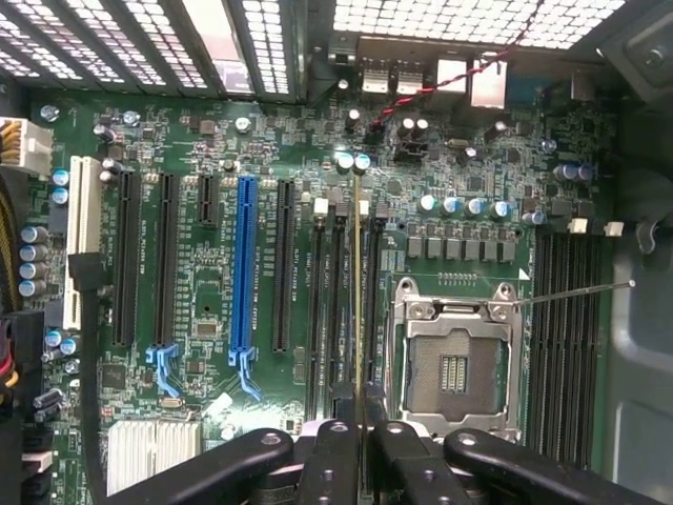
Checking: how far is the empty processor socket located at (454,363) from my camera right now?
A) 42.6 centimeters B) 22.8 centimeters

B

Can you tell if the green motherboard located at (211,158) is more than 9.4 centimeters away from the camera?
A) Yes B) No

A

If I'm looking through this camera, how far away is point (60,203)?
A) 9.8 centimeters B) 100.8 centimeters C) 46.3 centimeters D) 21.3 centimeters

D

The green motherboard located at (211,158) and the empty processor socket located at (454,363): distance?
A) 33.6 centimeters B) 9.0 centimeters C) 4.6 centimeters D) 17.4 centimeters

D

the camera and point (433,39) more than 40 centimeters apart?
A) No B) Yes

A

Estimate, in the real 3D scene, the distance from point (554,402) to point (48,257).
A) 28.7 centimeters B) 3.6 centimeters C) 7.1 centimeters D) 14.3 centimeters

A

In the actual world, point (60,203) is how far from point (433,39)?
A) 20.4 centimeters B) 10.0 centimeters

A

